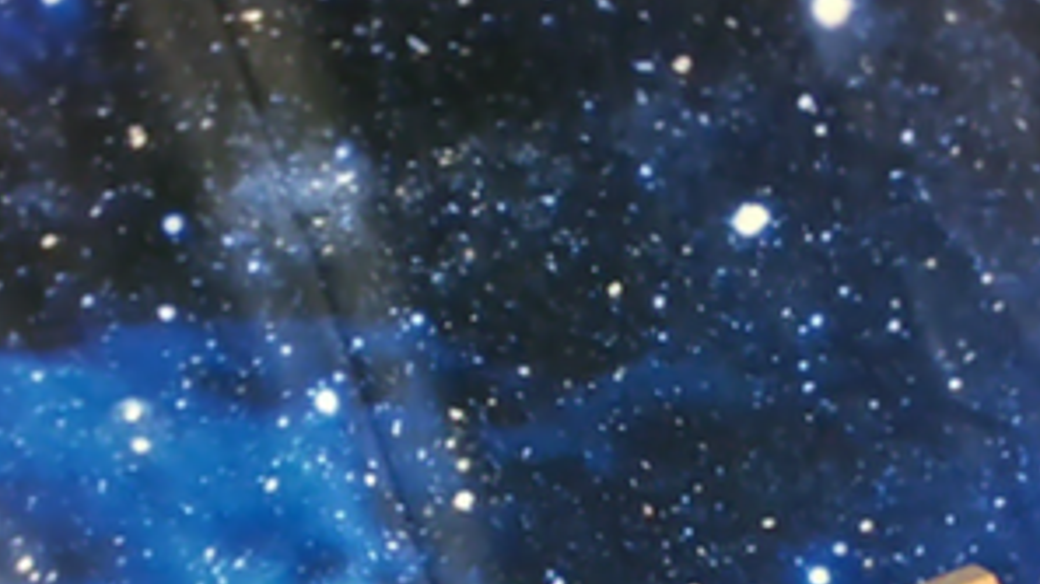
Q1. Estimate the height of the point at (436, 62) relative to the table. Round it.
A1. 0 cm.

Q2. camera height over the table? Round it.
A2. 39 cm.

